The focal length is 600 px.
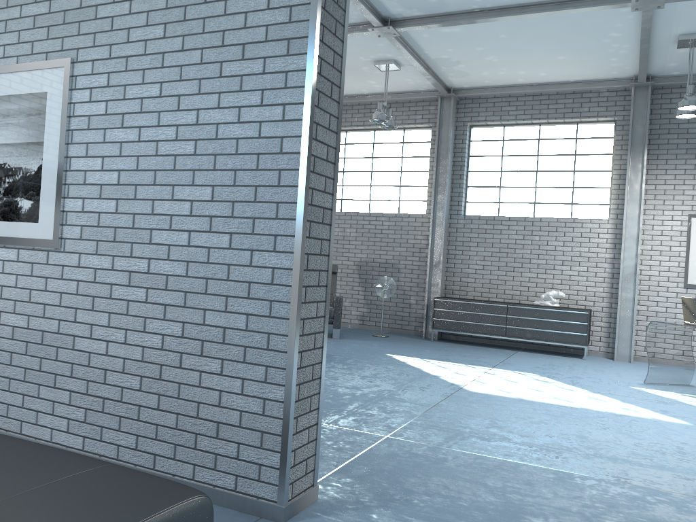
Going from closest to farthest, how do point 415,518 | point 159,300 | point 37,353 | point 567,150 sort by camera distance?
point 415,518 → point 159,300 → point 37,353 → point 567,150

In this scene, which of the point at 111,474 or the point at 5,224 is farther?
the point at 5,224

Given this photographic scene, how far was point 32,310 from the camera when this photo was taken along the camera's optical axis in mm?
3275

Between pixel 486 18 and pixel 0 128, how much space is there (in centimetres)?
506

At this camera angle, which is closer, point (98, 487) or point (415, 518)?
point (98, 487)

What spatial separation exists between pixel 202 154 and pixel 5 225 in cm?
138

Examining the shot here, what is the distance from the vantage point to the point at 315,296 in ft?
8.95

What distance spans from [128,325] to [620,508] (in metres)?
2.61

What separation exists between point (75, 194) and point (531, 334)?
7.02 meters

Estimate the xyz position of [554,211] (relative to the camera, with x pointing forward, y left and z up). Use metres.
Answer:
(9.30, -3.19, 0.77)

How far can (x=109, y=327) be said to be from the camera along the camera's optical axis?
3.03 m

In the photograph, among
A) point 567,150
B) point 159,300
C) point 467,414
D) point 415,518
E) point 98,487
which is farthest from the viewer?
point 567,150

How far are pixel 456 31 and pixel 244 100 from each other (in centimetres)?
529

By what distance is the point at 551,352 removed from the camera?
895cm

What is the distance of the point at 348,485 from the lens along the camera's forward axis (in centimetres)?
306

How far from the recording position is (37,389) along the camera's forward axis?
3239mm

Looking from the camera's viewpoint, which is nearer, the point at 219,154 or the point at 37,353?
the point at 219,154

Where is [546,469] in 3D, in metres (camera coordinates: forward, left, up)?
(3.53, -1.16, -1.22)

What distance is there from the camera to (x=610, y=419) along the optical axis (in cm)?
492

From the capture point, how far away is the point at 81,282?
3125 millimetres

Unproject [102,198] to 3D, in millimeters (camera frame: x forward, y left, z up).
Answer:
(3082, 1256, 321)

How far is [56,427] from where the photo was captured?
317 cm

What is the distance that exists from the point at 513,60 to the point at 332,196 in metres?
6.28
